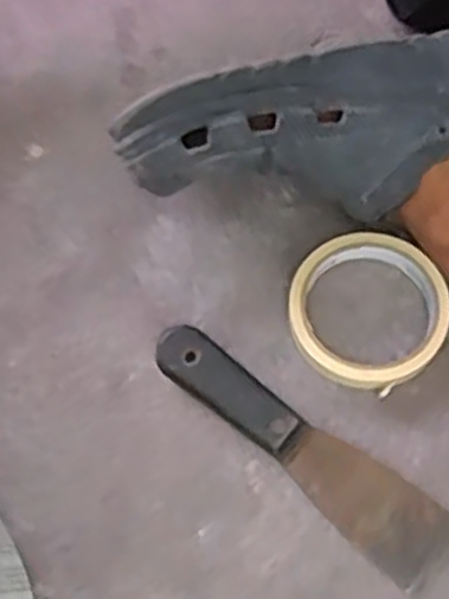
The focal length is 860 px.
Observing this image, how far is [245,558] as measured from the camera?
481 millimetres

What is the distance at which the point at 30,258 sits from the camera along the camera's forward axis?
0.56 meters

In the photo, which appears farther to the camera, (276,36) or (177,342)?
(276,36)

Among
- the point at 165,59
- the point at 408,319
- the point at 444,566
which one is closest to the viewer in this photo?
the point at 444,566

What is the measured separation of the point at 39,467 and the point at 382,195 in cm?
25.4

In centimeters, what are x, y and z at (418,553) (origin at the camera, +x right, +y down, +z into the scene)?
(10.7, 14.0, 46.7)

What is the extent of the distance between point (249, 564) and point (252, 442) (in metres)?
0.07

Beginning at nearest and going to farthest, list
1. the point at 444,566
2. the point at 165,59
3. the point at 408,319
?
the point at 444,566 → the point at 408,319 → the point at 165,59

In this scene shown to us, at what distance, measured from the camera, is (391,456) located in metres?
0.50

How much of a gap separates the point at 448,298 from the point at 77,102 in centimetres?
28.0

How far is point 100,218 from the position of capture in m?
0.56

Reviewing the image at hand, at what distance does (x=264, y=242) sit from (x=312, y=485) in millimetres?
159

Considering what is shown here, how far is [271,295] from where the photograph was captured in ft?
1.76

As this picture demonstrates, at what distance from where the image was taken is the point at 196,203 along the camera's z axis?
56.1 cm

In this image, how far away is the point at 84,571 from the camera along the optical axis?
482 millimetres

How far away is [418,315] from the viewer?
1.735 feet

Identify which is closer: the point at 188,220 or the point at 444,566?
the point at 444,566

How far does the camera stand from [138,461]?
1.657 ft

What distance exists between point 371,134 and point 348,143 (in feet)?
0.04

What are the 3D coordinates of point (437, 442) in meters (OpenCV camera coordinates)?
(0.125, 0.084, 0.501)

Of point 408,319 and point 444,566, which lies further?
point 408,319

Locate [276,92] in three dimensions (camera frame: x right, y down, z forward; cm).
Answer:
(2.8, -11.1, 47.0)

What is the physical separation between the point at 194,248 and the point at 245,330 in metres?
0.07
